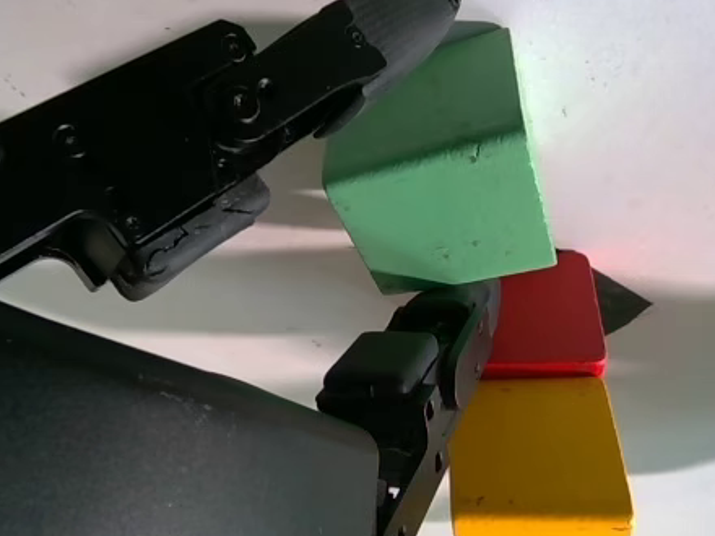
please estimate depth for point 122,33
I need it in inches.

7.1in.

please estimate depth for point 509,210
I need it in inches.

6.2in.

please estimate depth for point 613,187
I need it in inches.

8.2in.

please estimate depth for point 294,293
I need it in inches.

10.2in.

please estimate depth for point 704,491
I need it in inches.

14.3in.

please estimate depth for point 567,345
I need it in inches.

8.0in.

